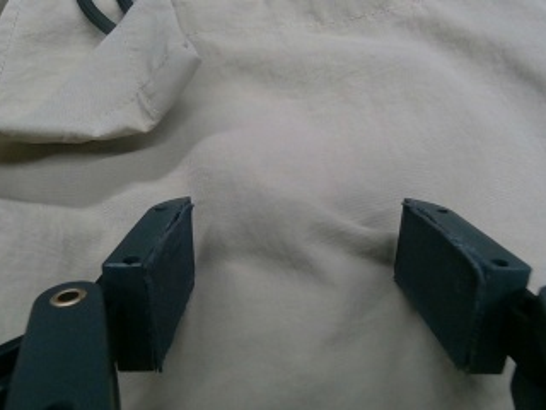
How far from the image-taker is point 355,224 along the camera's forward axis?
12.9 cm

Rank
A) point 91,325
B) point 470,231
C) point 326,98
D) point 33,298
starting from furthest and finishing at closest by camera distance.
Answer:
point 326,98 → point 33,298 → point 470,231 → point 91,325

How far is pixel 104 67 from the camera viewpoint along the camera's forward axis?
0.162 metres

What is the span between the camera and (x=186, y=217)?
9.6 centimetres

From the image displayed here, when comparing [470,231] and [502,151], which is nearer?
[470,231]

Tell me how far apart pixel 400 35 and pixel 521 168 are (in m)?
0.088

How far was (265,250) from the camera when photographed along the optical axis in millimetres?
126

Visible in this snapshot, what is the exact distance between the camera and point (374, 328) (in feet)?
0.350

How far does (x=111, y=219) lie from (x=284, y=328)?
0.079 metres

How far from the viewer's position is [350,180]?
14.2 cm

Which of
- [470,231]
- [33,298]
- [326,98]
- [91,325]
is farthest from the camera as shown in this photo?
[326,98]

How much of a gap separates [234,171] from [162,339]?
7.4 centimetres

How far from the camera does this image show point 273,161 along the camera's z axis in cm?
14.6

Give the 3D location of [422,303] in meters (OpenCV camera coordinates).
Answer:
(0.037, 0.024, 0.093)

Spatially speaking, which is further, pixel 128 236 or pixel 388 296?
pixel 388 296

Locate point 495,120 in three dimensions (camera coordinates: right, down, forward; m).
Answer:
(0.095, -0.036, 0.161)

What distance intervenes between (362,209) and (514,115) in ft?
0.292

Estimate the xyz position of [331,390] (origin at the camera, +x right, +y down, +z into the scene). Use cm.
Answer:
(1.5, 4.7, 9.4)

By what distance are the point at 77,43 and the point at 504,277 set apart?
20.8 cm

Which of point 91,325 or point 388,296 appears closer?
point 91,325

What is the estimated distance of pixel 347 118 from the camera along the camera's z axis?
16.5 cm

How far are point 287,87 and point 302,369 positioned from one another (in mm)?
125

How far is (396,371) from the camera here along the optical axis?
3.83 inches
